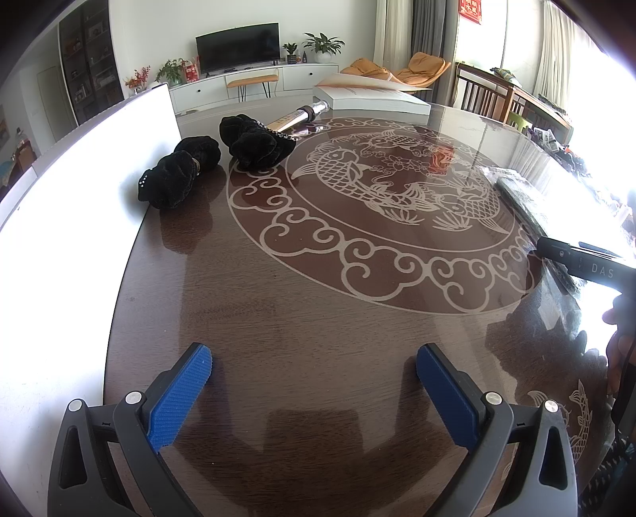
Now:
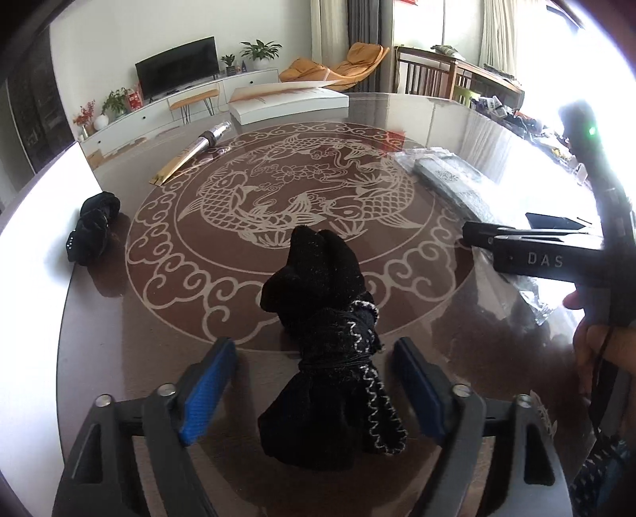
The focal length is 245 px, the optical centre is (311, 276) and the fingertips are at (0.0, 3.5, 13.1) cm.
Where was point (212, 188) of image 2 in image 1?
[323, 158]
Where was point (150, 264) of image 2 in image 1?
[265, 212]
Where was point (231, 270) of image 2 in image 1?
[364, 233]
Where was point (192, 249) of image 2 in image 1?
[316, 206]
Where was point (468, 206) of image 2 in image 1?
[540, 225]
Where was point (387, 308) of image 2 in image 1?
[493, 291]
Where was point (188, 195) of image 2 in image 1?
[297, 158]
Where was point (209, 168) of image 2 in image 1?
[313, 140]
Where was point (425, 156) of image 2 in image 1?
[505, 176]
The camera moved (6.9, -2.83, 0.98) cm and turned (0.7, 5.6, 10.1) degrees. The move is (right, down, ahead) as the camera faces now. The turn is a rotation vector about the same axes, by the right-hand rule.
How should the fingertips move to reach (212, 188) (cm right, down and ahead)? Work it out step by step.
Match in image 1: (323, 158)
Lens distortion: too large to triangulate
Depth ≈ 22.2 cm
Right of the camera ≈ -10.0 cm
Down from the camera ≈ -8.8 cm
From the fingertips = (right, down, depth) - fingertips = (-10.0, -8.8, 22.2) - (0.0, 3.5, 13.1) = (-10.0, -12.3, 9.1) cm
Would the fingertips close on that exact spot? no
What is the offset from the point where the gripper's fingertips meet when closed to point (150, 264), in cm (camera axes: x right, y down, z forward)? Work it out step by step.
Match in image 1: (265, 212)
Lens distortion: too large to triangulate
Depth ≈ 16.5 cm
Right of the camera ≈ -12.8 cm
Down from the camera ≈ -0.9 cm
From the fingertips = (right, down, depth) - fingertips = (-12.8, -0.9, 16.5) - (0.0, 3.5, 13.1) = (-12.8, -4.4, 3.4) cm
Would the fingertips close on that exact spot? no
